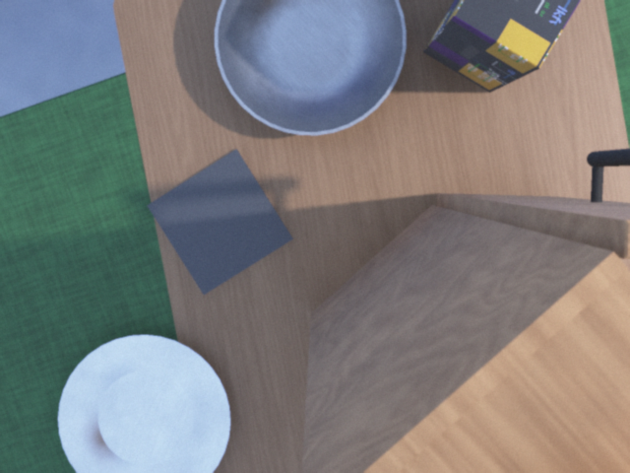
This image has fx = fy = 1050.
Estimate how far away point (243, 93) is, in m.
0.949
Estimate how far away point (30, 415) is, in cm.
100.0
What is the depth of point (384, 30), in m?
0.956
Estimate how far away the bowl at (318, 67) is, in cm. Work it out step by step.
Real size ≈ 16.2 cm
Endpoints: (220, 67), (401, 67)
Size in the image = 401 - 220 = 181 px
Distance from the camera = focal length * real size / size in the image = 1050 * 16.2 / 181 = 94.0 cm
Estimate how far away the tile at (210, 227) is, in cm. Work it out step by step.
Real size ≈ 9.9 cm
Endpoints: (175, 250), (264, 194)
Size in the image = sqrt((264 - 175)^2 + (250 - 194)^2) = 105 px
Distance from the camera = focal length * real size / size in the image = 1050 * 9.9 / 105 = 99.0 cm
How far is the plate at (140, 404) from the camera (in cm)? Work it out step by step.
Real size ≈ 15.8 cm
Endpoints: (59, 404), (227, 404)
Size in the image = 227 - 59 = 168 px
Distance from the camera = focal length * real size / size in the image = 1050 * 15.8 / 168 = 98.8 cm
